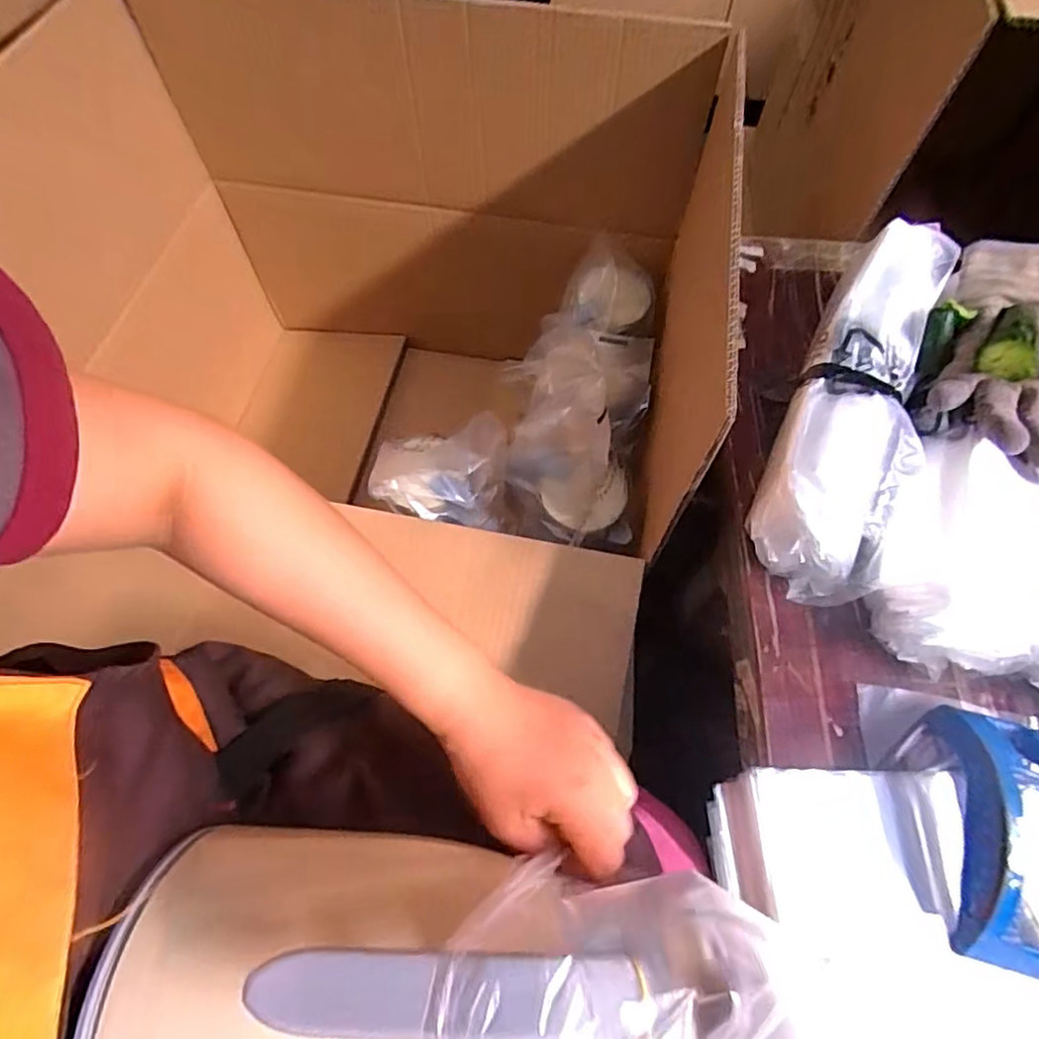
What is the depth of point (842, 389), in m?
0.40
